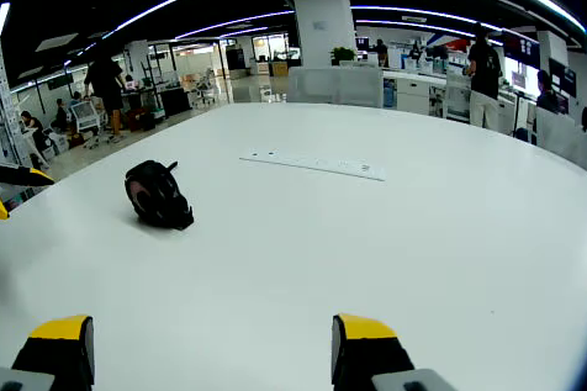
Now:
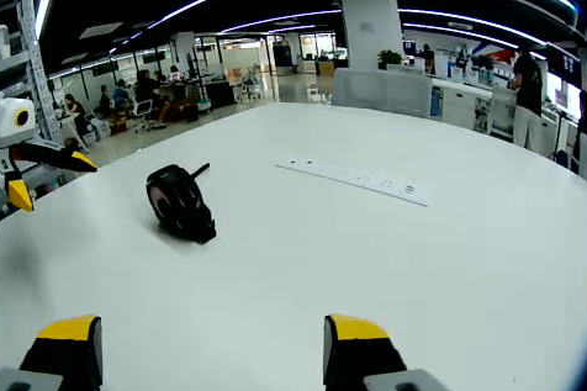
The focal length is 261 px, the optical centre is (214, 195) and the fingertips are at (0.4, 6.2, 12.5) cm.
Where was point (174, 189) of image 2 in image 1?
[153, 181]
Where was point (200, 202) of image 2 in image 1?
[177, 192]
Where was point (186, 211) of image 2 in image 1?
[166, 201]
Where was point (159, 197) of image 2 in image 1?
[139, 191]
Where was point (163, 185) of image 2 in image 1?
[142, 178]
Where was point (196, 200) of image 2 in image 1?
[173, 190]
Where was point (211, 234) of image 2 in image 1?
[189, 220]
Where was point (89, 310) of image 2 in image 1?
[80, 310]
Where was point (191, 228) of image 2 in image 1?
[171, 217]
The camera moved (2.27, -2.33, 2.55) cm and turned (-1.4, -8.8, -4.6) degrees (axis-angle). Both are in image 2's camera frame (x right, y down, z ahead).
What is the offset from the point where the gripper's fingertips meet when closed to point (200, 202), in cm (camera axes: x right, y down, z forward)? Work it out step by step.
Match in image 1: (177, 192)
Lens distortion: small
With the camera's turn undone = (177, 192) rotated by (1.4, 8.8, 4.6) degrees = (218, 184)
Parallax in x = 218 - 200 = 18 px
Pixels from centre = 218 - 214 = 4 px
Depth = (focal length · move right - pixels from centre · move ahead) / parallax = (261 · 2.27 - 4 · 2.55) / 18 = (592.47 - 10.2) / 18 = 582.27 / 18 = 32.3 cm
Right of the camera = (x - centre x) · depth / focal length = (200 - 214) · 32.3 / 261 = -1.7 cm
Down from the camera = (y - centre y) · depth / focal length = (202 - 195) · 32.3 / 261 = 0.9 cm
From the fingertips = (right, down, depth) - fingertips = (-1.7, 0.9, 32.3) - (0.4, 6.2, 12.5) = (-2.1, -5.3, 19.8) cm
If I closed now, would that point be between the fingertips? no
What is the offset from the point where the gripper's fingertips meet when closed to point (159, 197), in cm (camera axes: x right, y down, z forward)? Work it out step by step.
Match in image 1: (139, 191)
Lens distortion: too large to triangulate
Depth by eye ≈ 33.4 cm
Right of the camera = (x - centre x) · depth / focal length = (159 - 214) · 33.4 / 261 = -7.0 cm
Down from the camera = (y - centre y) · depth / focal length = (197 - 195) · 33.4 / 261 = 0.3 cm
From the fingertips = (right, down, depth) - fingertips = (-7.0, 0.3, 33.4) - (0.4, 6.2, 12.5) = (-7.4, -5.9, 20.9) cm
If I closed now, would that point be between the fingertips? no
